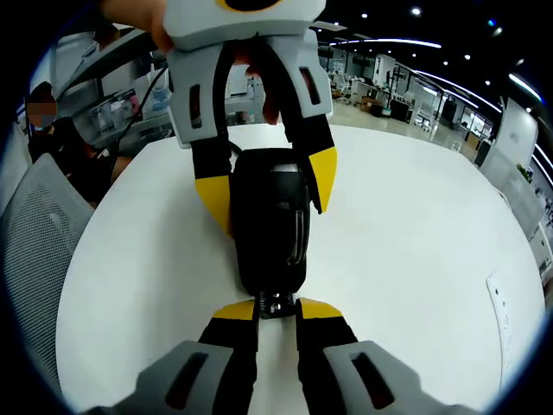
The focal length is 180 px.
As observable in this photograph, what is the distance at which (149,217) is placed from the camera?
0.589ft

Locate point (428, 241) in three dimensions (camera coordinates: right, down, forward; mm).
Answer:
(177, 33, 164)

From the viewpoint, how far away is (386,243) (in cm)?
16.4

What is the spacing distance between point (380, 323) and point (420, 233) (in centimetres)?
12.6

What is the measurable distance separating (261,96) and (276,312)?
0.84 meters

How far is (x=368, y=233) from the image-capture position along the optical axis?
17.3 cm

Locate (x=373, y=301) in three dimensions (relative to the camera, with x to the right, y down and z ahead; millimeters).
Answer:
(77, 72, 124)

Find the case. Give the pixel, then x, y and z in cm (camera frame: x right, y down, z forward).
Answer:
(270,220), at (-0.5, 0.4, 9.5)

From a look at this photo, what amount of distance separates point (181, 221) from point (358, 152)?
30.4cm

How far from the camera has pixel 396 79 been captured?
3.13m

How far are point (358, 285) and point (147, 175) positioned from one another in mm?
331

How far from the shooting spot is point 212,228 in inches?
6.78

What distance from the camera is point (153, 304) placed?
0.11m

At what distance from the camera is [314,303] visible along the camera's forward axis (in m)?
0.10

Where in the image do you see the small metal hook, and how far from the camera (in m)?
[275, 303], 0.112 m

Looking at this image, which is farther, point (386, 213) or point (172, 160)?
point (172, 160)

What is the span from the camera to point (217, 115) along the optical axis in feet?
0.29

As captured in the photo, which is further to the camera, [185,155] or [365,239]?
[185,155]

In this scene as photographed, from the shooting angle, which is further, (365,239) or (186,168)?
(186,168)
